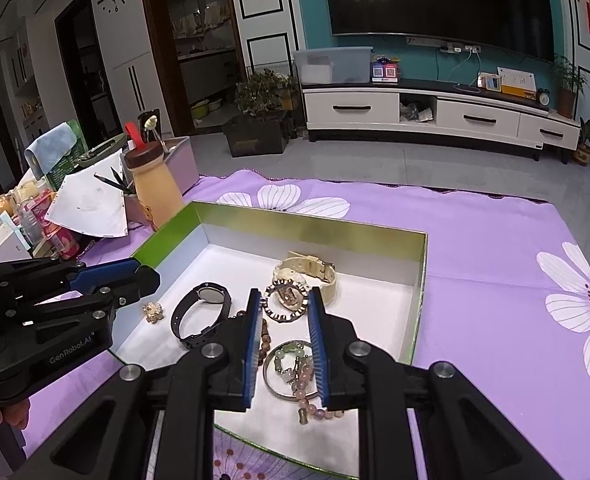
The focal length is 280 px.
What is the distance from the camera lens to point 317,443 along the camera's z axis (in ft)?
0.56

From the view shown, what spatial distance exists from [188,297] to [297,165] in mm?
1388

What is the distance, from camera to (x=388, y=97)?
4.770 feet

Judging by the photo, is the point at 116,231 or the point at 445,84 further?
the point at 445,84

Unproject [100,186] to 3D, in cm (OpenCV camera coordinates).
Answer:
(-36.5, -9.7, 42.4)

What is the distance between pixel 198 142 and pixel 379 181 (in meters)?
1.68

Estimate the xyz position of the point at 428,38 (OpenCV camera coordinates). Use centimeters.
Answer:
(90.7, -131.6, 133.3)

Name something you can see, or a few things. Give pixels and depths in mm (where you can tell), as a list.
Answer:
- cream watch [314,271]: 301 mm
- green box [419,293]: 194 mm
- dark watch [199,314]: 284 mm
- jade bracelet [288,360]
- sparkly ring-shaped bracelet [285,299]

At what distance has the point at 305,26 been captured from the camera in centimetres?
153.3

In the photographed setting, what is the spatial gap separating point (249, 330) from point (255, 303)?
2.1 centimetres

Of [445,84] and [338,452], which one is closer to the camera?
[338,452]

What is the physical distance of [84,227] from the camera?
35.2 cm

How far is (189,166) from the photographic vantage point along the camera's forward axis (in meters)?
0.51

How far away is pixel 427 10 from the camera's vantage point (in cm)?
117.5

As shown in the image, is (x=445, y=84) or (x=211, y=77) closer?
(x=445, y=84)

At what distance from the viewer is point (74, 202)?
1.256 feet

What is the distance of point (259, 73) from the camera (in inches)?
67.12

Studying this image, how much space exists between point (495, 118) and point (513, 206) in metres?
1.46
